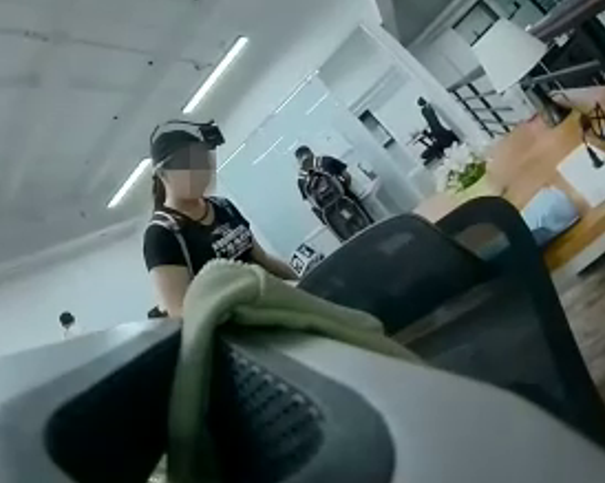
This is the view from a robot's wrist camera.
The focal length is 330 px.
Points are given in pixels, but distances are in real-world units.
(1) How far is the point at column 5, row 318 away from the point at column 272, row 140? A rough figure will do. Reply in plain English.
Solution: Between the point at column 5, row 318 and the point at column 272, row 140, the distance is 15 feet.
(2) How far is the point at column 288, row 135 away from the point at column 345, row 142? A rough figure will do. Reply in plain English.
Solution: Between the point at column 288, row 135 and the point at column 345, row 142, the distance is 3 feet.
(3) How far is the point at column 365, row 131 away from the point at column 464, row 265? A rough figure will do. Reply in plain English.
Solution: Between the point at column 365, row 131 and the point at column 464, row 265, the distance is 13 feet.
(4) I'm trying to figure out if the point at column 272, row 140 or the point at column 464, row 265 is closer to the camera. Which? Reply in plain English.
Solution: Comparing the point at column 272, row 140 with the point at column 464, row 265, the nearer to the camera is the point at column 464, row 265.
(5) Can you tell how much farther the camera is from the point at column 345, row 142 than from the point at column 458, row 338? A rough figure will do. Reply in plain English.
Solution: The range offset of the point at column 345, row 142 beyond the point at column 458, row 338 is 12 feet.
